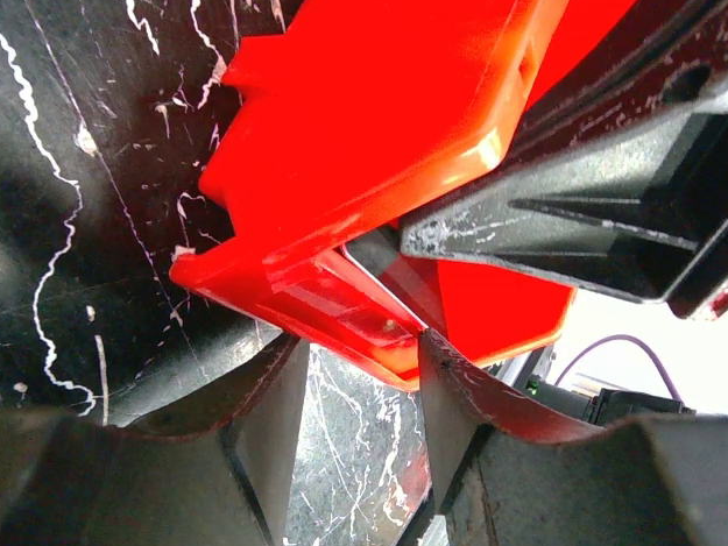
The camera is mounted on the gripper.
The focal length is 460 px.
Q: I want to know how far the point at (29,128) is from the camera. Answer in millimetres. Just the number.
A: 88
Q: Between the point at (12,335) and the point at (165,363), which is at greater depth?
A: point at (165,363)
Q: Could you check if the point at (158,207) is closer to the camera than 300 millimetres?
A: yes
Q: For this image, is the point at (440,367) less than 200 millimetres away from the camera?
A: yes
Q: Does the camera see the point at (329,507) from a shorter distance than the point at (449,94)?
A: no
